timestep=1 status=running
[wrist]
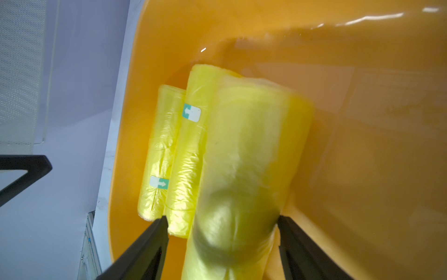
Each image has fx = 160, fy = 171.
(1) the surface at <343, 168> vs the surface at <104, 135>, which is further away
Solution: The surface at <104, 135>.
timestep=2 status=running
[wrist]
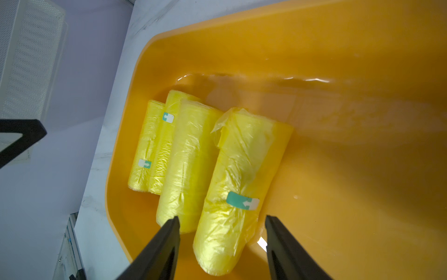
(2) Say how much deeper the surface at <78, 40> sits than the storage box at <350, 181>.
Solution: 30.7 cm.
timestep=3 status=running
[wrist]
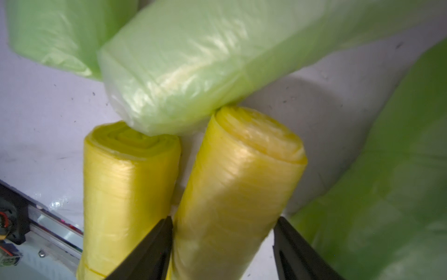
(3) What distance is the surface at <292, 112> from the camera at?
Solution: 9.5 cm.
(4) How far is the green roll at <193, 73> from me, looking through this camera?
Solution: 5.4 cm.
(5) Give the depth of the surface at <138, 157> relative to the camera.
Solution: 8.2 cm.
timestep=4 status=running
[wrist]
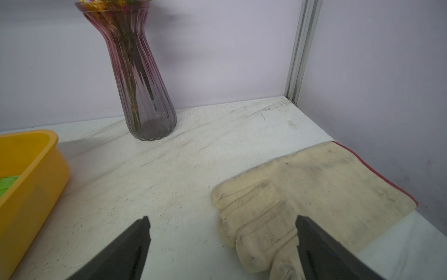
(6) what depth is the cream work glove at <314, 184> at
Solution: 23.0 cm.
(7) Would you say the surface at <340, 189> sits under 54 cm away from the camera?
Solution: Yes.
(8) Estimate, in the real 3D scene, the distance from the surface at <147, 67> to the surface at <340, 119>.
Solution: 42.0 cm.
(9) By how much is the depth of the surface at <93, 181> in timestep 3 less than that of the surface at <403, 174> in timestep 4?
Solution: 17.2 cm.
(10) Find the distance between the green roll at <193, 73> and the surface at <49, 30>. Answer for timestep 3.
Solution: 6.5 cm.
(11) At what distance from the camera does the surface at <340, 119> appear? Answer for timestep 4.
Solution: 35.8 cm.
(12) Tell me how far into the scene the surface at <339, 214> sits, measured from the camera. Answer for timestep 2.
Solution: 12.9 cm.
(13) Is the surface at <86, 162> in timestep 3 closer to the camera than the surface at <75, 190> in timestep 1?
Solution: Yes.
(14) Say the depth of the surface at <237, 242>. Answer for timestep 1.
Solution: 8.4 cm.
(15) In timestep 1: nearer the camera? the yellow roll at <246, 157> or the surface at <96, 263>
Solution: The yellow roll at <246, 157>.
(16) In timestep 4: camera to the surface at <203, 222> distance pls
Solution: 20.3 cm.
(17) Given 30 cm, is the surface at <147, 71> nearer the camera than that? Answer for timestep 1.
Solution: Yes.
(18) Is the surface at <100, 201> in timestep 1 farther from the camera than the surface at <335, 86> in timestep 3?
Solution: Yes.
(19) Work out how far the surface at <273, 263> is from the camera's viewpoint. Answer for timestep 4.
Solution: 15.3 cm.
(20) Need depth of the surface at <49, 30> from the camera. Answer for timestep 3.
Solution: 6.4 cm.
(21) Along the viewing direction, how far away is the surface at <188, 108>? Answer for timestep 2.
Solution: 16.8 cm.
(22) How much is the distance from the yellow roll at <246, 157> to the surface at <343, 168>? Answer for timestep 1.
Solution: 6.5 cm.
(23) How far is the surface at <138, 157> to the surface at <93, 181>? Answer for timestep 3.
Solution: 2.8 cm.
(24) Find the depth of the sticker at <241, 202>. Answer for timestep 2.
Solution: 12.9 cm.
